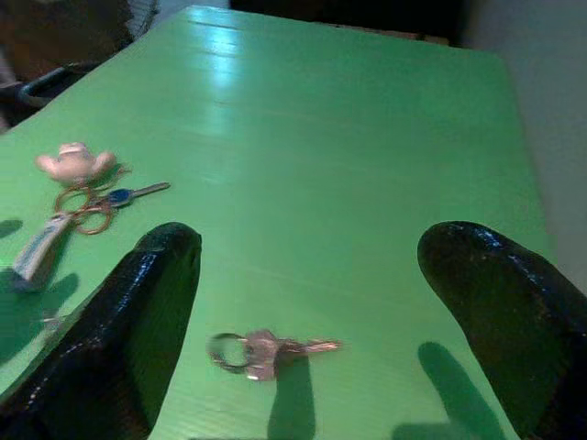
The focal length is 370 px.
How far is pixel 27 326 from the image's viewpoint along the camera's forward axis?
19.4cm

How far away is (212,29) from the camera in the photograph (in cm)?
48.9

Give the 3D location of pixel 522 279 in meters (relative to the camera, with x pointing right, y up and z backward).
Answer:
(0.043, -0.011, -0.070)

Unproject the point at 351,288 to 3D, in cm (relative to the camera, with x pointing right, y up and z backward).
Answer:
(3.3, -4.0, -21.5)

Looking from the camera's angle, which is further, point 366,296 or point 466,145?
point 466,145

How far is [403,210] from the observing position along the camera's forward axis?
26.3cm

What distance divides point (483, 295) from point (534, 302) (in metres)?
0.014

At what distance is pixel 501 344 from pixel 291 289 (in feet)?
0.480

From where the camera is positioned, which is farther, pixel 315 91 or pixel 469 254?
pixel 315 91

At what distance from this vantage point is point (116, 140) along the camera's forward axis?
12.25 inches

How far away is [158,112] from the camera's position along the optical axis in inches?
13.59

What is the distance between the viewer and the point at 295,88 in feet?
1.263

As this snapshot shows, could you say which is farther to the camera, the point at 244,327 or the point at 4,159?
the point at 4,159

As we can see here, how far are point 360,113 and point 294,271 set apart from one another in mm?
198

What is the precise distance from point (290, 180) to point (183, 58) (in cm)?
24.7

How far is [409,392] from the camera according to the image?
0.175 m

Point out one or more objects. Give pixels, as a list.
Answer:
- ring (215, 349)

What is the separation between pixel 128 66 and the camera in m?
0.406
